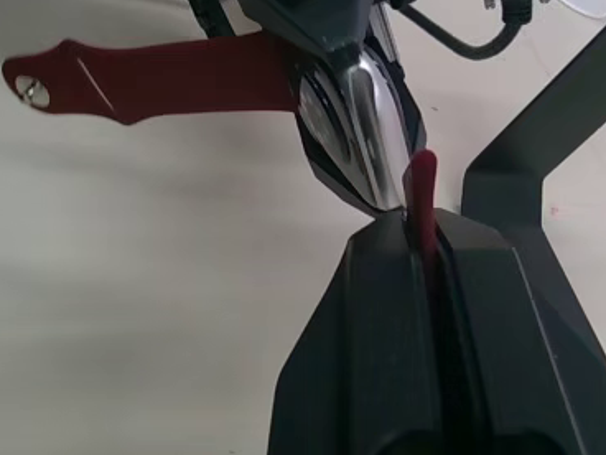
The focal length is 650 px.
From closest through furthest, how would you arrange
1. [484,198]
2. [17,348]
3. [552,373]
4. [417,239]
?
1. [552,373]
2. [417,239]
3. [17,348]
4. [484,198]

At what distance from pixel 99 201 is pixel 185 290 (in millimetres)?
44

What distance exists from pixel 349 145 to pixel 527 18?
0.367 feet

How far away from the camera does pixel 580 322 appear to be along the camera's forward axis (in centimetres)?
29.3

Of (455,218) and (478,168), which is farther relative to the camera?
(478,168)

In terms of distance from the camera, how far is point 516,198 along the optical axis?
0.308m

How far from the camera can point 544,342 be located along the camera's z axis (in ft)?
0.213

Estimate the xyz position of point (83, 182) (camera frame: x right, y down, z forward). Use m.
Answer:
(-0.077, -0.016, 0.232)

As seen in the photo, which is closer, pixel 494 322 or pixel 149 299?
pixel 494 322

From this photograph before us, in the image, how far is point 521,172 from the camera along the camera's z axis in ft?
0.991

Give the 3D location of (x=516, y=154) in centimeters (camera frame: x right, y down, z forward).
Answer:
(9.8, -3.4, 29.1)

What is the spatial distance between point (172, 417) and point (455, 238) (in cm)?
14.3

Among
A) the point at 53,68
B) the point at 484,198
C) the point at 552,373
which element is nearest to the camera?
the point at 552,373

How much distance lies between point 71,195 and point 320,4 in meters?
0.144

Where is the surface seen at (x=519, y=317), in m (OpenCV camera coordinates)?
(0.023, 0.009, 0.067)

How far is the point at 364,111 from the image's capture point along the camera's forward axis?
0.116 m

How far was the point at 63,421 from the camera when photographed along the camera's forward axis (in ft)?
0.617

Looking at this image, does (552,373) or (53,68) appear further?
(53,68)

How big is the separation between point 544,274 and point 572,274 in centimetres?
2.2

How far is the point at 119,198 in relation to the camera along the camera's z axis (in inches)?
9.21

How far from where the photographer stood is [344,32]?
0.108 meters

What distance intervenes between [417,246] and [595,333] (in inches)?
9.70

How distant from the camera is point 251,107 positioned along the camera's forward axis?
143 mm
